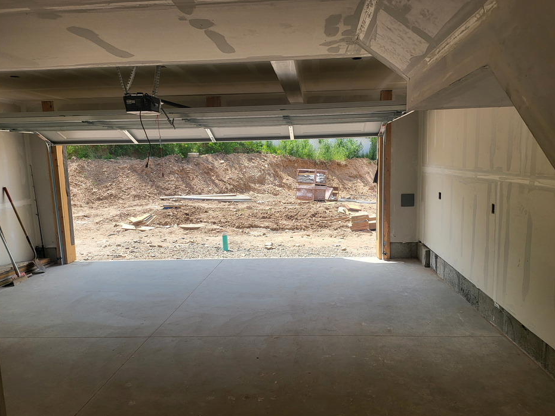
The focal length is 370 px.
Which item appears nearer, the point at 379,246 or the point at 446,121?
the point at 446,121

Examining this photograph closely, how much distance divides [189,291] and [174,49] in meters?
3.51

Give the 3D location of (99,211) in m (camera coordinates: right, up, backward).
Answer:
(-7.08, -0.16, -14.83)

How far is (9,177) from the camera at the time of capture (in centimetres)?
642

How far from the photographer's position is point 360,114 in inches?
201

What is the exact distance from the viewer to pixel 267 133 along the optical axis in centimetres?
642

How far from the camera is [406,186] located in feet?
20.8

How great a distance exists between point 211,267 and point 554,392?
16.2ft

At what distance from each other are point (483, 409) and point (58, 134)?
7.21 metres

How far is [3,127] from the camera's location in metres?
5.79

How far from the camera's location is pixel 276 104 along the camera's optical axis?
225 inches

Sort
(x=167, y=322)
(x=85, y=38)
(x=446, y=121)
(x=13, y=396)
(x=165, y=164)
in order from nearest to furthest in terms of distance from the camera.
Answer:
(x=85, y=38) < (x=13, y=396) < (x=167, y=322) < (x=446, y=121) < (x=165, y=164)

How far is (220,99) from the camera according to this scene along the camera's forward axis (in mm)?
5725

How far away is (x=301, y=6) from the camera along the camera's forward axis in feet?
6.00

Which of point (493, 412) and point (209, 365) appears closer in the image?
point (493, 412)

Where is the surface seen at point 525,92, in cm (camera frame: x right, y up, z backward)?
(68, 32, -100)

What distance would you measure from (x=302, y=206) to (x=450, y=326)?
10569 mm

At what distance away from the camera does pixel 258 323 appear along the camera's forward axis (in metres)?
3.91

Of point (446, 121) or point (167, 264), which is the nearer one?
point (446, 121)

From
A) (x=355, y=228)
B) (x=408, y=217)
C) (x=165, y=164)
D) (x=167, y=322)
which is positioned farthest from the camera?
(x=165, y=164)

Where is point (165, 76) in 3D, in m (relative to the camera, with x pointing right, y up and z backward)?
(-1.47, 1.73, -4.90)

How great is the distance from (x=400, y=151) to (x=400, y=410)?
4674mm

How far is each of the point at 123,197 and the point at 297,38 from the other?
16.2 m
